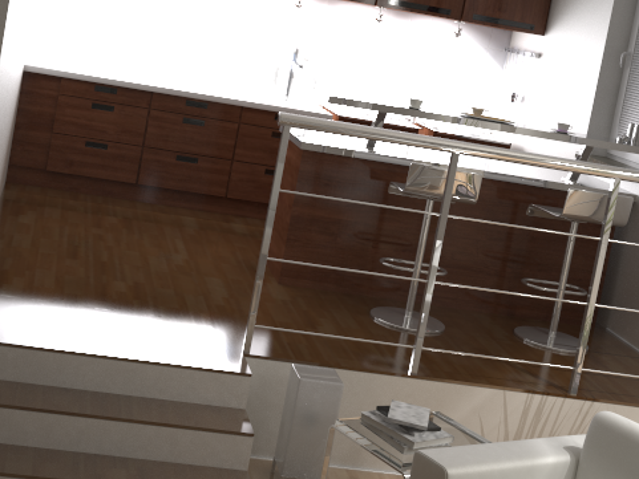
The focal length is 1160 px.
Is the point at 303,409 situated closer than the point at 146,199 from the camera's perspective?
Yes

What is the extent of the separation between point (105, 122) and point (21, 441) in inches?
140

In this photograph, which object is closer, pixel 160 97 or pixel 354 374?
pixel 354 374

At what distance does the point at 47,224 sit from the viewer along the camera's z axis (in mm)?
6680

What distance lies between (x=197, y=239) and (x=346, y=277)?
1.09m

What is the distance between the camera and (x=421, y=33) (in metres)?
8.60

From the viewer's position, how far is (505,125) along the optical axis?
20.5 ft

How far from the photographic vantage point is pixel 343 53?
8.51 meters

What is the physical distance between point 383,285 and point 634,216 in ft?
4.83

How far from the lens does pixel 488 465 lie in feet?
13.2

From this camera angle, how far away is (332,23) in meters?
8.44

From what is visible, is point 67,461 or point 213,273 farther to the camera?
point 213,273

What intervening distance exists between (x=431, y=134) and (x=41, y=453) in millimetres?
4500

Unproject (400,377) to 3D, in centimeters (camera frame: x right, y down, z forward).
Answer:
(35, 59, 524)

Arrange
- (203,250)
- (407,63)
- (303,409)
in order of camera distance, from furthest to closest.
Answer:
(407,63) → (203,250) → (303,409)

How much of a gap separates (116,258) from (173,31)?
8.33ft

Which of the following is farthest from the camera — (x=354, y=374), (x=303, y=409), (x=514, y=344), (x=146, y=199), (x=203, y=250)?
(x=146, y=199)

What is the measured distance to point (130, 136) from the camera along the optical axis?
7711 millimetres

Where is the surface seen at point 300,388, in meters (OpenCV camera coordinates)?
(-0.08, 0.59, 4.82)

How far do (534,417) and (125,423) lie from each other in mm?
1924

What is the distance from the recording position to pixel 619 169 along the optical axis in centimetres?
524

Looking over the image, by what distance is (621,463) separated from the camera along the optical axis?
4.16m

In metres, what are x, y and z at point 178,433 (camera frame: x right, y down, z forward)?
(-0.54, 0.74, 4.57)
